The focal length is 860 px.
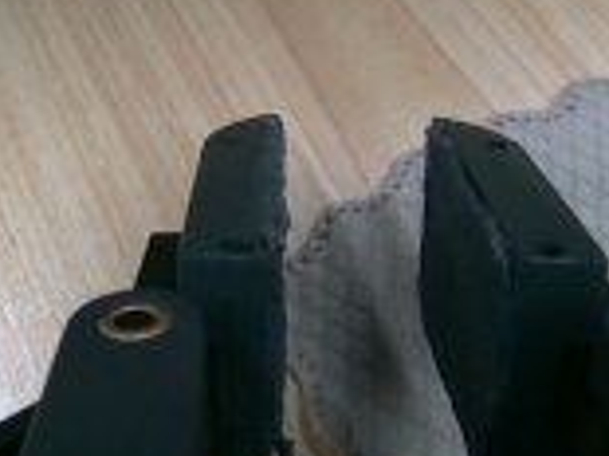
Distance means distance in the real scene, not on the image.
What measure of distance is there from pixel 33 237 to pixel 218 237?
5.0 centimetres

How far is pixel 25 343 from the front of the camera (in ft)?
0.35

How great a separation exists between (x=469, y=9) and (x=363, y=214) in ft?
0.13

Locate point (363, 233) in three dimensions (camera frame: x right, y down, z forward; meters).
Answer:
(0.008, 0.001, 0.115)

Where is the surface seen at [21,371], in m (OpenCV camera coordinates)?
(-0.035, 0.018, 0.107)

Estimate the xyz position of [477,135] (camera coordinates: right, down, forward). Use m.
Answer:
(0.019, -0.010, 0.092)

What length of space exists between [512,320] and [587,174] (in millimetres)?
55

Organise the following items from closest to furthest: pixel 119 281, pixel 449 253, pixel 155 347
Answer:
pixel 155 347 < pixel 449 253 < pixel 119 281

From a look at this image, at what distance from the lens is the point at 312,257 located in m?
0.11

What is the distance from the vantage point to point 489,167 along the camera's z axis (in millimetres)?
86

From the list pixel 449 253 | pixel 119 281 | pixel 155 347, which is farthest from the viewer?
pixel 119 281

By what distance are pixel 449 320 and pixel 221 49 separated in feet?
0.20

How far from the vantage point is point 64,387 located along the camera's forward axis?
61 millimetres

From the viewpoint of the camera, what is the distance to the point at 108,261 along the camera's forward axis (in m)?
0.11

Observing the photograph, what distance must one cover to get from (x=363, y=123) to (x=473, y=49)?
0.02 m

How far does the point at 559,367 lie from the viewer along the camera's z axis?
0.07 metres

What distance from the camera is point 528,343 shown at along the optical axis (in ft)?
0.24

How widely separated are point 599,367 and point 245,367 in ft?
0.09

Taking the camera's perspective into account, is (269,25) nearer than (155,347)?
No

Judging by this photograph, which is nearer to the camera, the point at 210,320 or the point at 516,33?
the point at 210,320

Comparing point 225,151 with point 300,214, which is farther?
point 300,214

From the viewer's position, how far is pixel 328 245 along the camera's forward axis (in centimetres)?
11.5

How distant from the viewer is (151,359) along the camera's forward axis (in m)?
0.06
